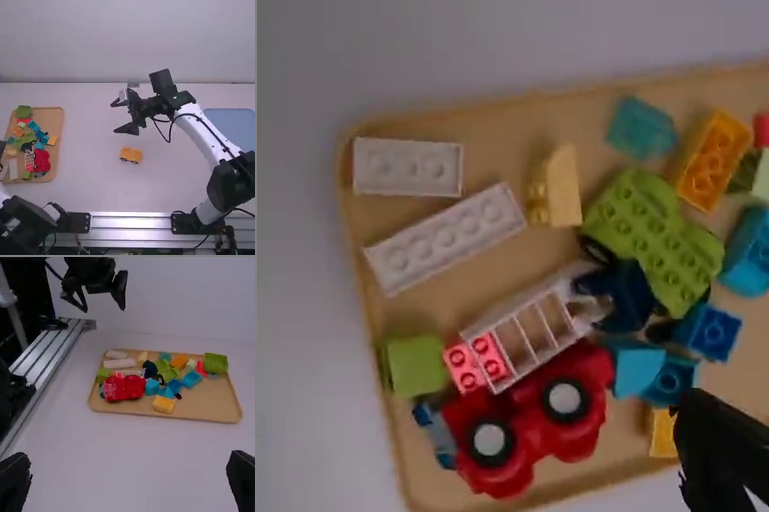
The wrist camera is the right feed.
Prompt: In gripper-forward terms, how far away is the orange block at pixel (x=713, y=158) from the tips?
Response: About 22.4 cm

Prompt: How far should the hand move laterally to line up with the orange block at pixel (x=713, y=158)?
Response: Right 16.9 cm

